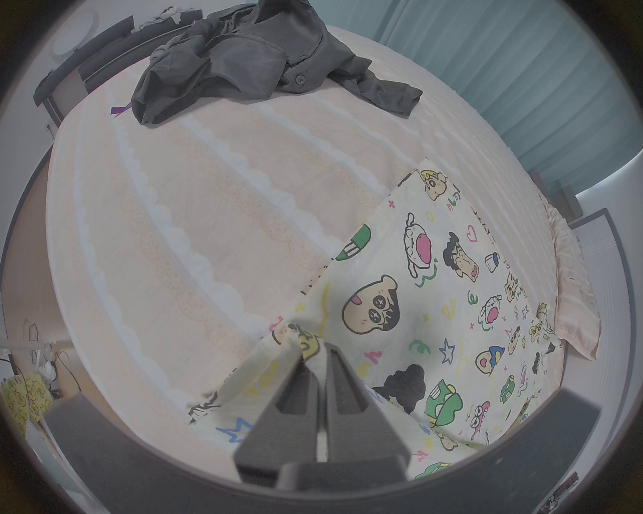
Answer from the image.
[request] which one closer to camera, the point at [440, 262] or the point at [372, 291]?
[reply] That would be the point at [372, 291].
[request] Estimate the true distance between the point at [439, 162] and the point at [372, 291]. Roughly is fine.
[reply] I'd say 9 inches.
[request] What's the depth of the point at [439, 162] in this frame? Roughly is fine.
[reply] Estimated at 8 inches.
